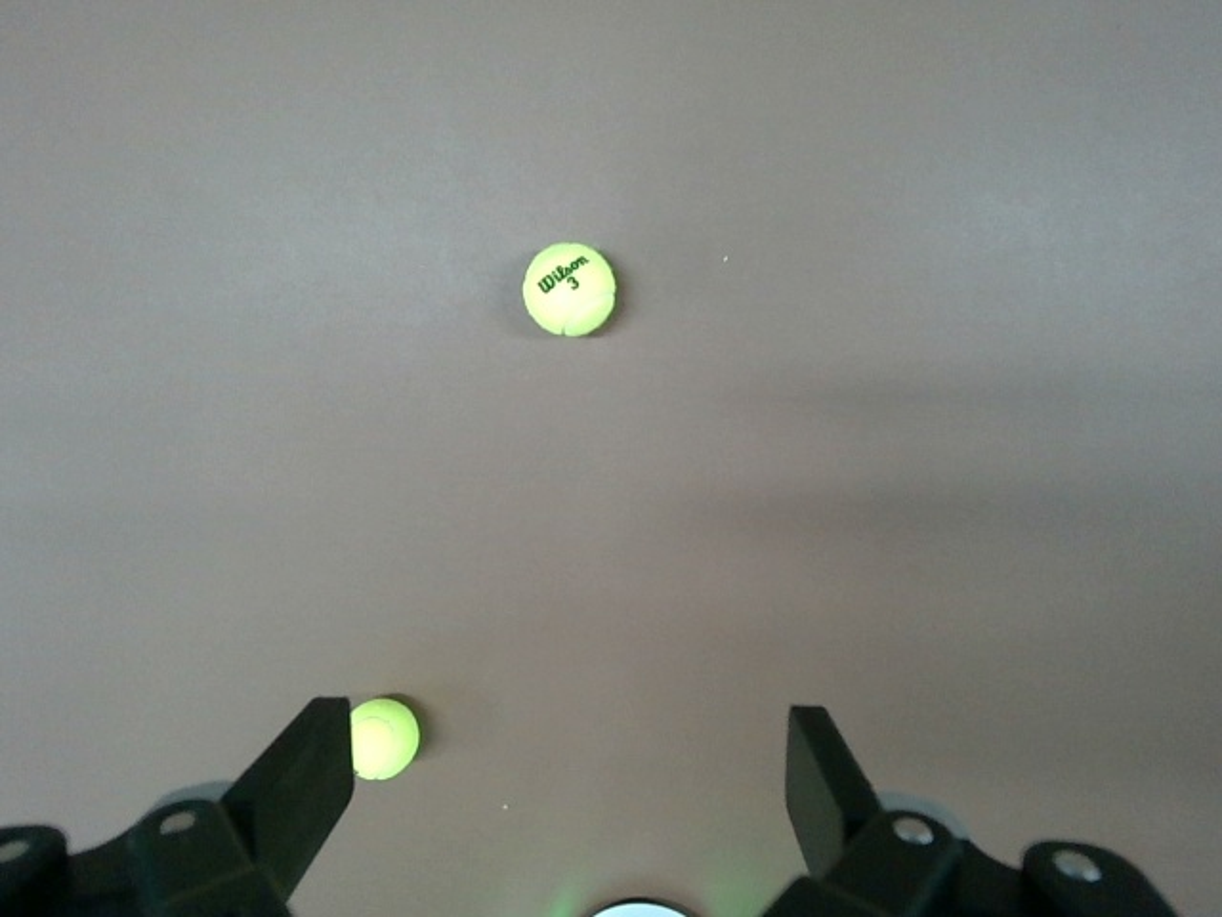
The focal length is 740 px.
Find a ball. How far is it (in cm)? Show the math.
Location: (569, 281)
Edge pixels: (569, 243), (569, 335)
Size in the image = 335 - 243 = 92 px
True size ~ 6.6 cm
Depth = focal length * true size / size in the image = 740 * 6.6 / 92 = 53.1 cm
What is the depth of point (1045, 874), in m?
0.097
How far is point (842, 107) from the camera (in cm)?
55.3
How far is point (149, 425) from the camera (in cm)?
62.8
